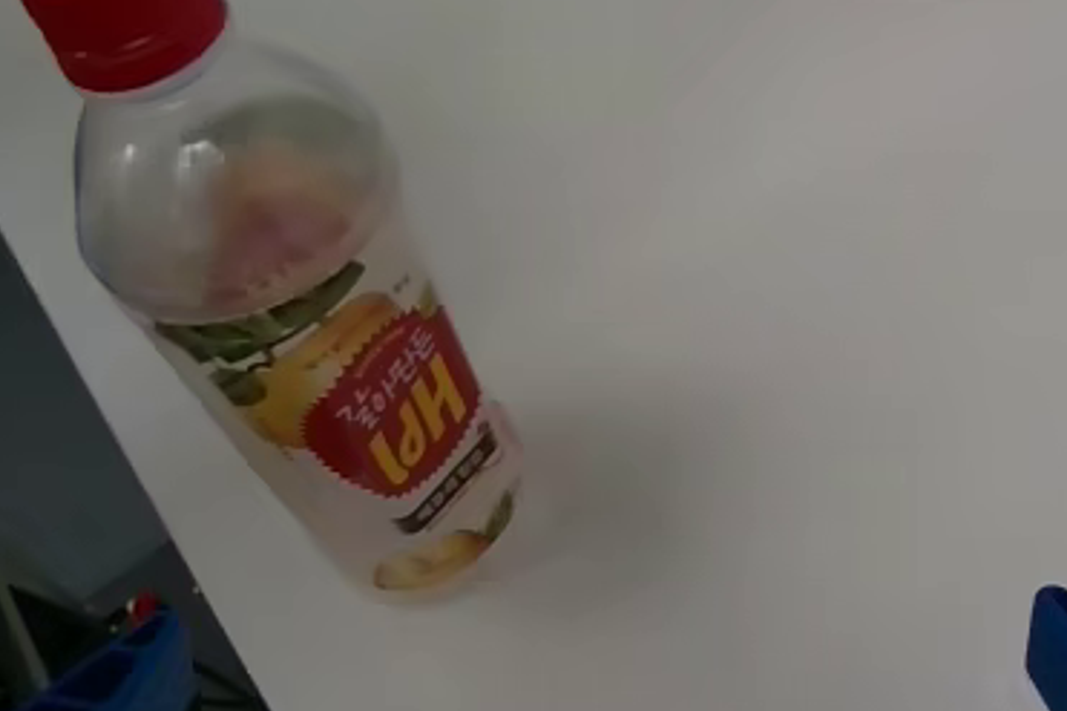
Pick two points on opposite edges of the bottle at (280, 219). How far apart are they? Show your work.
Actual span ~ 6.3 cm
Edge pixels: (149, 329), (383, 134)
Span in the image = sqrt((383 - 149)**2 + (329 - 134)**2) = 305 px
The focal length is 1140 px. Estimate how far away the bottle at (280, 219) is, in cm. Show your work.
Distance from the camera = focal length * actual span / span in the image = 1140 * 6.3 / 305 = 23.5 cm
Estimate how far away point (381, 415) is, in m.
0.267
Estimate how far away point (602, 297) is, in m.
0.394
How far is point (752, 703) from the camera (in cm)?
30.2
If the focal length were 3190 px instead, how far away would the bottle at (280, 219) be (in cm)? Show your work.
Distance from the camera = focal length * actual span / span in the image = 3190 * 6.3 / 305 = 65.9 cm
